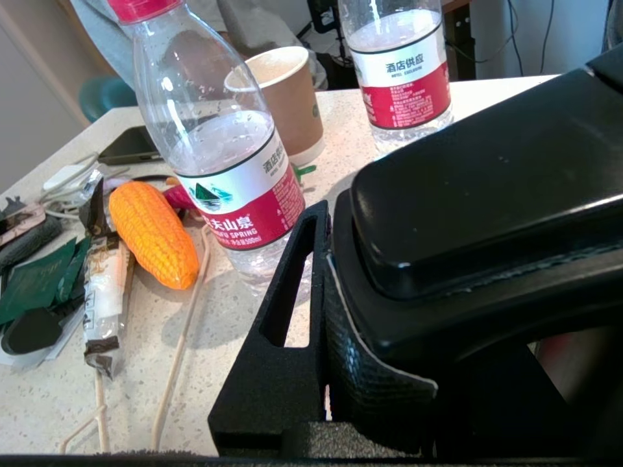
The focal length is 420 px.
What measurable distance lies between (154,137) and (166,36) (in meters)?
0.05

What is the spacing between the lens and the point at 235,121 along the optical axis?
0.22 metres

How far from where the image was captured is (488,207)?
0.214ft

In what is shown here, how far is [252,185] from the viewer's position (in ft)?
0.76

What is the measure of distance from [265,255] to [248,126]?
0.08m

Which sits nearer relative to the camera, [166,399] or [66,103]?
[166,399]

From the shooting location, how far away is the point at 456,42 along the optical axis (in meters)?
1.16

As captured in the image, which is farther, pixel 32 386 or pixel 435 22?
pixel 32 386

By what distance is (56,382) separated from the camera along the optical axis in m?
0.31

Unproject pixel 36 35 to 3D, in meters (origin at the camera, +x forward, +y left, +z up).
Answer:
(1.608, 1.012, 0.730)

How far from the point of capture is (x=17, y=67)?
60.99 inches

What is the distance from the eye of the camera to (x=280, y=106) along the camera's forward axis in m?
0.38

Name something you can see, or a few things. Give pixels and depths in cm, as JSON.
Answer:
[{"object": "paper cup", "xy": [288, 98], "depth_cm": 38.1}, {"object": "toy corn", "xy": [155, 234], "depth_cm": 34.1}]

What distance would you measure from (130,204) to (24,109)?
5.087 ft

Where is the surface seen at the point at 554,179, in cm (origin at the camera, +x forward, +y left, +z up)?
(6.3, -3.8, 0.8)

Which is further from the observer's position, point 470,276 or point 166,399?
point 166,399

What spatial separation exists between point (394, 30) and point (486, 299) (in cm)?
24.5

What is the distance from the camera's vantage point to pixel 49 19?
1.66m
